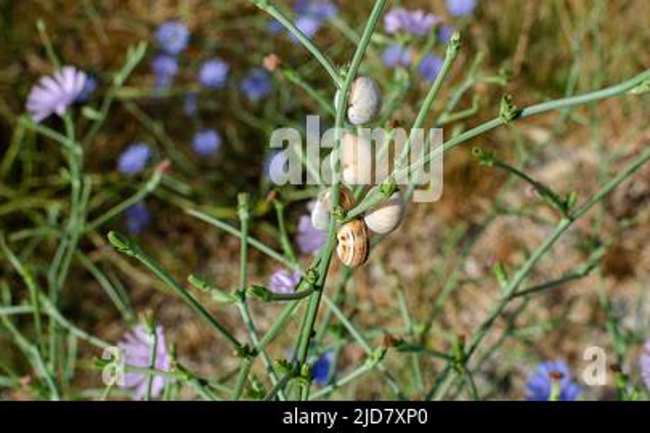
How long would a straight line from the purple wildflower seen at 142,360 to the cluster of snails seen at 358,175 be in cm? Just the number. 17.8
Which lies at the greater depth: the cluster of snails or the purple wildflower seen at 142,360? purple wildflower
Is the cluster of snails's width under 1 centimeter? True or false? False
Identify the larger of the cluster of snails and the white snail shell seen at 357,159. cluster of snails
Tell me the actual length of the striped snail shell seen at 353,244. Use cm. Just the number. 1.3
